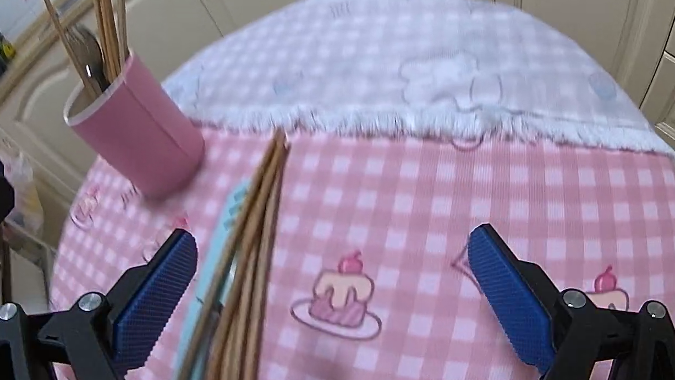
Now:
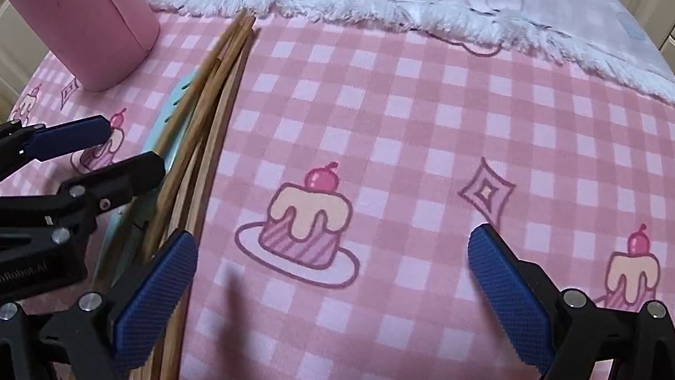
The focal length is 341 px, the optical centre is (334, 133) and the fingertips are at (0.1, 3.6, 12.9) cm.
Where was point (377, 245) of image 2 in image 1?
[393, 308]
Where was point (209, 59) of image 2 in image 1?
[256, 177]
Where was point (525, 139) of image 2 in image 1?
[503, 214]
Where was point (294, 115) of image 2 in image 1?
[325, 216]
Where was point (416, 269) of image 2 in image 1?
[422, 322]
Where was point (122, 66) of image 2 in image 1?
[178, 178]
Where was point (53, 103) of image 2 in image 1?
[115, 206]
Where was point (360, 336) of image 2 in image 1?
[386, 372]
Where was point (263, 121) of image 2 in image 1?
[302, 224]
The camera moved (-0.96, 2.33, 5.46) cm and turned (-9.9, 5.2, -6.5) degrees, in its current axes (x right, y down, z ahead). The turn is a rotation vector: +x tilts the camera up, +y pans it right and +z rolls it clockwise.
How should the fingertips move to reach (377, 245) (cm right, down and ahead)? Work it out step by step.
Same point in image 1: (393, 308)
Lens distortion: too large to triangulate
Depth by eye ≈ 12.9 cm
Right of the camera ≈ 1.7 cm
Down from the camera ≈ 4.5 cm
Offset = (right, down, depth) − fingertips = (1.7, 4.5, 12.9) − (0.1, 3.6, 12.9) = (1.6, 0.9, 0.0) cm
Between the fingers? yes
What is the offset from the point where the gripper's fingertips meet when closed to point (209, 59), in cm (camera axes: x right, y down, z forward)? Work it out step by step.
Same point in image 1: (256, 177)
Lens distortion: too large to triangulate
Depth by eye ≈ 18.4 cm
Right of the camera ≈ -7.2 cm
Down from the camera ≈ -4.3 cm
Offset = (right, down, depth) − fingertips = (-7.2, -4.3, 18.4) − (0.1, 3.6, 12.9) = (-7.3, -7.9, 5.5) cm
Between the fingers? no
